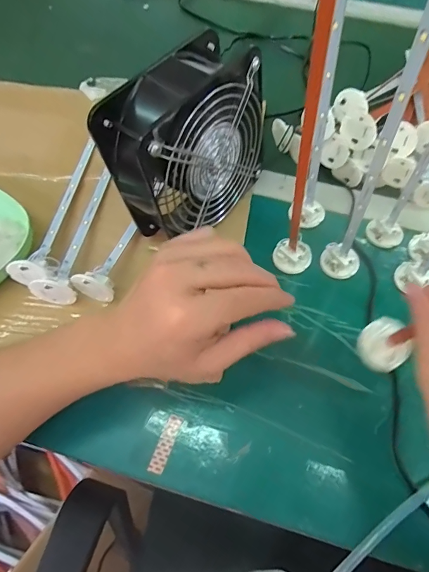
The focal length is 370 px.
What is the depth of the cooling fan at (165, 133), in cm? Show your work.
Edge pixels: (182, 45), (182, 234)
Real size ≈ 17.6 cm
Size in pixels = 234 - 45 = 189 px
Distance from the camera = focal length × real size / size in pixels = 370 × 17.6 / 189 = 34.5 cm
